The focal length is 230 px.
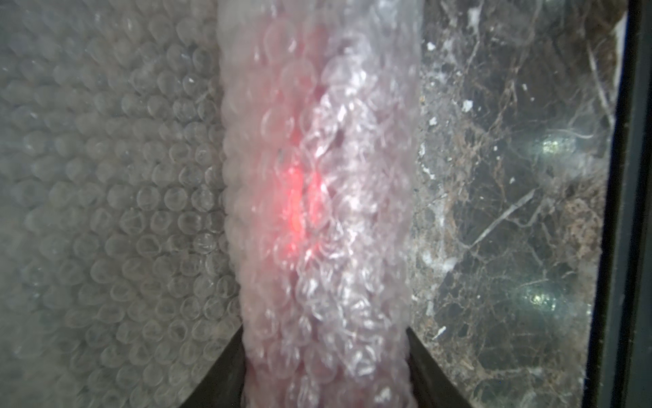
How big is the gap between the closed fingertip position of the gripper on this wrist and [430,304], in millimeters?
61

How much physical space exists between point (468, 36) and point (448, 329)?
0.465 ft

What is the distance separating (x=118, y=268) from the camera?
105mm

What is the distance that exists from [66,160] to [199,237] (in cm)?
6.4

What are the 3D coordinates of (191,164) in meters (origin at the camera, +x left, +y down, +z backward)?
(0.061, -0.017, -0.105)

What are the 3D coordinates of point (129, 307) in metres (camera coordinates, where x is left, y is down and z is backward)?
(0.090, 0.045, -0.106)

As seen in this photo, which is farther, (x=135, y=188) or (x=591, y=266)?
(x=591, y=266)

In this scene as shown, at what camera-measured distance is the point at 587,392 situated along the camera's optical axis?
0.133 metres

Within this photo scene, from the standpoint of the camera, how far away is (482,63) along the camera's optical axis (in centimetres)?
11.6

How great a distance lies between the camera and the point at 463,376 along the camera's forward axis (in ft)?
0.408

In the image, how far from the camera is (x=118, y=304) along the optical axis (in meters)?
0.105

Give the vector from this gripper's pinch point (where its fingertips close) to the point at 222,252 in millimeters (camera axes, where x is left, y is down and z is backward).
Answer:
(48, -29, -13)

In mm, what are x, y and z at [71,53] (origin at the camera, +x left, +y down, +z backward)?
(108, -60, -98)

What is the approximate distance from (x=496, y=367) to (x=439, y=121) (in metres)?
0.130

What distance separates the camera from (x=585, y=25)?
0.120 metres

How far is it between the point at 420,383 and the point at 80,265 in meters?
0.145

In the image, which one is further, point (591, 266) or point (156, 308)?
point (591, 266)

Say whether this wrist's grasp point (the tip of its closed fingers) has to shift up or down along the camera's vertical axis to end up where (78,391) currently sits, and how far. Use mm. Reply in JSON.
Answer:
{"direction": "down", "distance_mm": 32}

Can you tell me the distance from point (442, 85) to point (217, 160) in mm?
115

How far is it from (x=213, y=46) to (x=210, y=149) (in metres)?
0.043

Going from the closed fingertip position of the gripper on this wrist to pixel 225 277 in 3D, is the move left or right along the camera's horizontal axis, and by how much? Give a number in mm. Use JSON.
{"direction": "left", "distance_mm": 47}

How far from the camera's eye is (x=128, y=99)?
10.1cm

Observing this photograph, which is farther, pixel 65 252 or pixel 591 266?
pixel 591 266

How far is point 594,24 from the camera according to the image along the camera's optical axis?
0.395ft

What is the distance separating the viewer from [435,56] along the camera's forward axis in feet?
0.371
